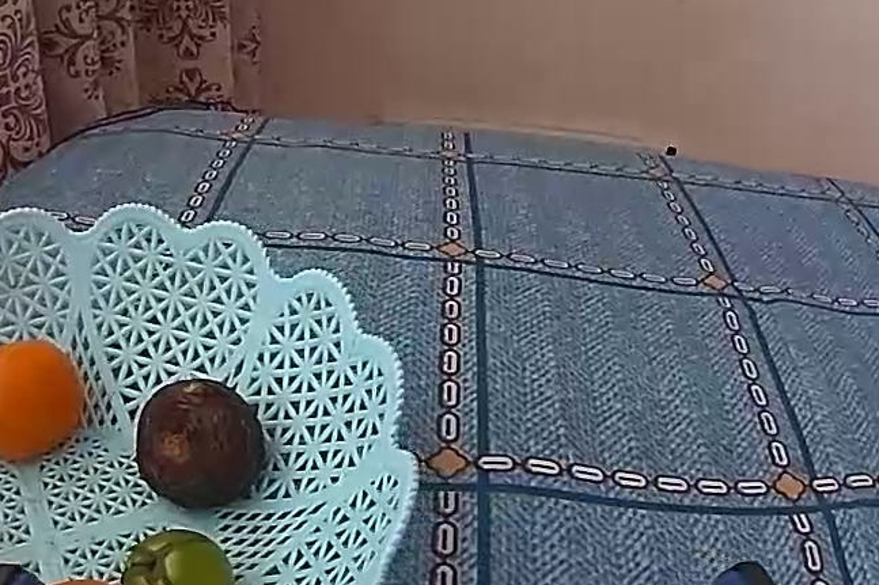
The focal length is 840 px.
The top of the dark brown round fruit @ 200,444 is 3.9 cm above the work surface.
